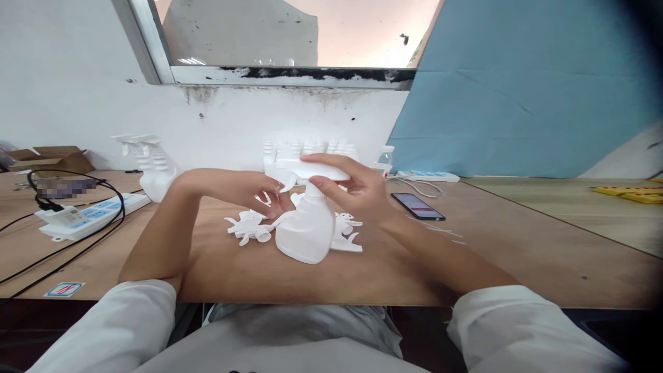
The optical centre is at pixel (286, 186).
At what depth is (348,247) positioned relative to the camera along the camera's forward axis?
0.33 m

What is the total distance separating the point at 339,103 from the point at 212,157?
565mm

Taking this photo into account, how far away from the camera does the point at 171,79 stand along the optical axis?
1.871ft

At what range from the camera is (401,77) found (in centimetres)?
55.8

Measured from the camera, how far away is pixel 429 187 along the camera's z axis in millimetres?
635

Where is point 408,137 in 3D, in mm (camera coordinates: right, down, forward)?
(495, -263, 664)

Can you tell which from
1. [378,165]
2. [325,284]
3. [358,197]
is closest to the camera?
[358,197]

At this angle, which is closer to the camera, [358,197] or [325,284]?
[358,197]

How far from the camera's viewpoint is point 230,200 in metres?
0.20

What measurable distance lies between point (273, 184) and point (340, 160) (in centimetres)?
9.8

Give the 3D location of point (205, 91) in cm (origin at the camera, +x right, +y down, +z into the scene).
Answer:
(-27.4, -43.2, 56.1)

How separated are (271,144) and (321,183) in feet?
1.62

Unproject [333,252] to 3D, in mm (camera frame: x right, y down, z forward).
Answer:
(100, 182, 345)

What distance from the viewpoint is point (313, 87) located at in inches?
22.42

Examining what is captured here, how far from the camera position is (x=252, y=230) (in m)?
0.38

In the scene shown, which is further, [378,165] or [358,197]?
[378,165]

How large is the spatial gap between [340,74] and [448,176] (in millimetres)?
706

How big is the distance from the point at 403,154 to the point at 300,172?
2.440ft

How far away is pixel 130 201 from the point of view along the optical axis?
47.8 centimetres

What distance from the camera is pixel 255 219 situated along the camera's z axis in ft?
1.37

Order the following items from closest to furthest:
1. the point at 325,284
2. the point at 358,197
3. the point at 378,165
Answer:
the point at 358,197, the point at 325,284, the point at 378,165

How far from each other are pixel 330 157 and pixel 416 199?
53.6cm
